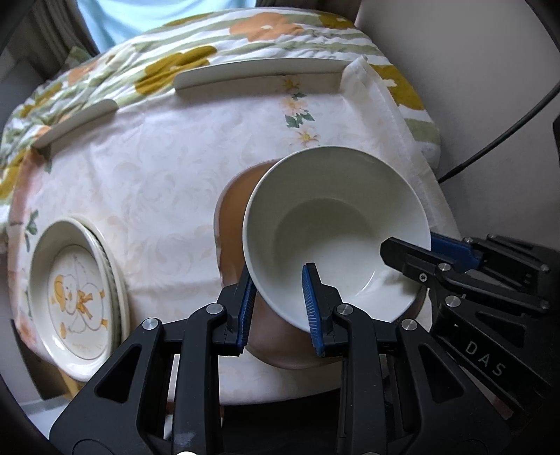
the surface at (x=233, y=150) camera distance: 232 millimetres
range to the surface at (x=384, y=199): 143 millimetres
camera-to-surface at (x=149, y=261) distance: 185 millimetres
the surface at (x=251, y=83) camera distance: 264 millimetres
